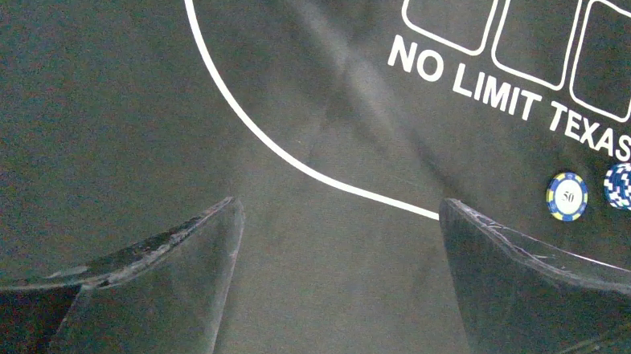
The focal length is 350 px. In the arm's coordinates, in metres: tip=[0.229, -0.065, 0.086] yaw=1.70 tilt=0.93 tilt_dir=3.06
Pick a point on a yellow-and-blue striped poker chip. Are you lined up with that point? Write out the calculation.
Yellow-and-blue striped poker chip: pixel (567, 191)
Where the gripper would land, going straight down: (306, 195)
Error right in the image ~ 0.214 m
Error up in the image ~ -0.002 m
Image right, in the arm's axes = (cos(yaw), sin(yaw)) = (cos(1.70), sin(1.70)) = (-0.129, 0.992)
Image up, in the arm's axes = (-sin(yaw), cos(yaw)) = (-0.992, -0.129)
Move = error right * image right + error up * image up = 0.214 * (-0.129, 0.992) + (-0.002) * (-0.992, -0.129) = (-0.026, 0.213) m
New position = tip + move = (0.229, -0.065) + (-0.026, 0.213) = (0.203, 0.148) m
Distance to move = sqrt((-0.026)**2 + 0.213**2) = 0.215 m
Lined up (within 0.02 m)? 0.215 >= 0.02, so no
